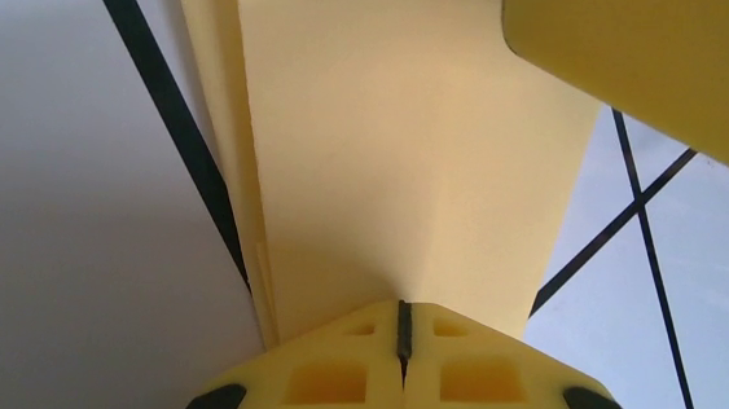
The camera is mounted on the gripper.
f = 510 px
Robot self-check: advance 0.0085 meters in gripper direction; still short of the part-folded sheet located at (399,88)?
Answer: Yes
